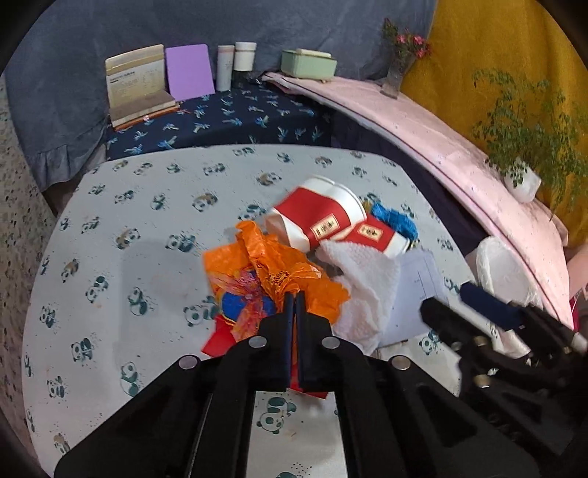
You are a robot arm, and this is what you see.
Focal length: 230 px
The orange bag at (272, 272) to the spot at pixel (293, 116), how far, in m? 0.590m
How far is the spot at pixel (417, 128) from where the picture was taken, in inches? 23.5in
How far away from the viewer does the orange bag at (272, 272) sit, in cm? 16.2cm
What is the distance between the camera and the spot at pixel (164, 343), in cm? 16.4cm
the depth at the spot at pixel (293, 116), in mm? 605mm
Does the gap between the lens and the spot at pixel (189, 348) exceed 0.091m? yep
